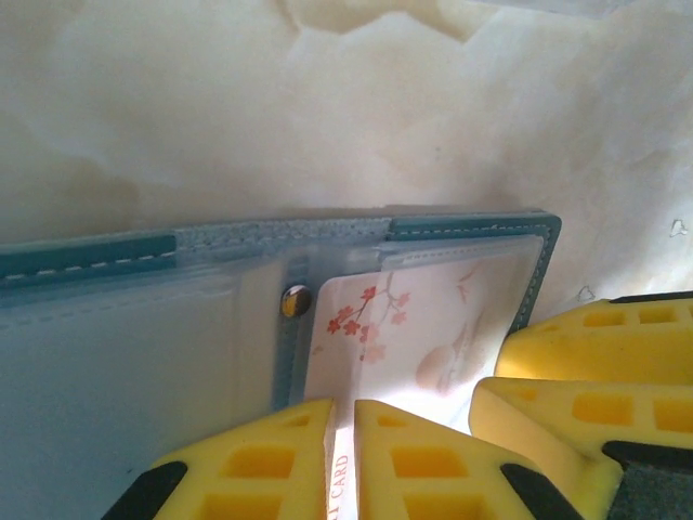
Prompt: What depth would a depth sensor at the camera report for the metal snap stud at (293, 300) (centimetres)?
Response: In this image, the depth of the metal snap stud at (293, 300) is roughly 7.9 cm.

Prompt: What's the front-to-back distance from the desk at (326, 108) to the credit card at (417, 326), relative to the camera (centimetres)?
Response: The range offset of the credit card at (417, 326) beyond the desk at (326, 108) is 2.6 cm.

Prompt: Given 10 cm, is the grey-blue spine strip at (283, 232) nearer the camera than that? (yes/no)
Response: Yes

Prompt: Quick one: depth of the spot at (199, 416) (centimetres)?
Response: The depth of the spot at (199, 416) is 7.7 cm.

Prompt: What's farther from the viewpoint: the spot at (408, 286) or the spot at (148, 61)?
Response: Between the spot at (408, 286) and the spot at (148, 61), the one lying at greater depth is the spot at (408, 286).

